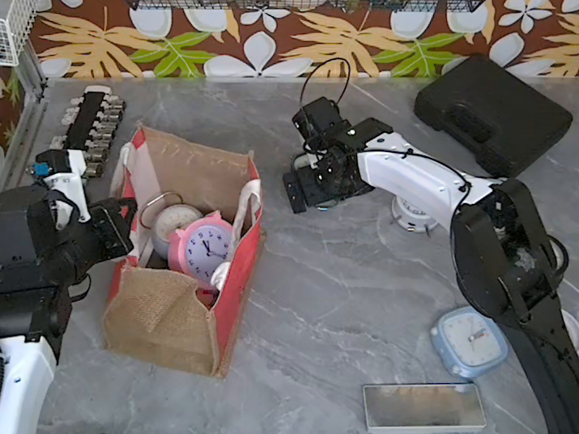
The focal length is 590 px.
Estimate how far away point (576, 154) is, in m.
1.12
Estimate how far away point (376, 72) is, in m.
1.25
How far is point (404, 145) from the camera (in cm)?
74.7
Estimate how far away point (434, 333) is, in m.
0.86
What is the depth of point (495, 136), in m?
1.07
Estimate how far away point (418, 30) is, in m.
1.17
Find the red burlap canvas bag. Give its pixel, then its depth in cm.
(153, 312), 76.0 cm
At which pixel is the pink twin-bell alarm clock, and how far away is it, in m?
(194, 249), 0.846 m
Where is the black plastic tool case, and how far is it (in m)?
(520, 115), 1.117 m
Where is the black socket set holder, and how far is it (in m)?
(89, 125), 1.135 m
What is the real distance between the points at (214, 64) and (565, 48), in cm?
71.8
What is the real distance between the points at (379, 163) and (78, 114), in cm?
66.6
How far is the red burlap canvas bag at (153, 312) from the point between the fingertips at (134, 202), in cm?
14.6
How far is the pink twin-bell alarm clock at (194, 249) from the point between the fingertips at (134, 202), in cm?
11.6
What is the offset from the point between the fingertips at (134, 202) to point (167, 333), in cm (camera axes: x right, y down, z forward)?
5.6, 15.7, -5.8
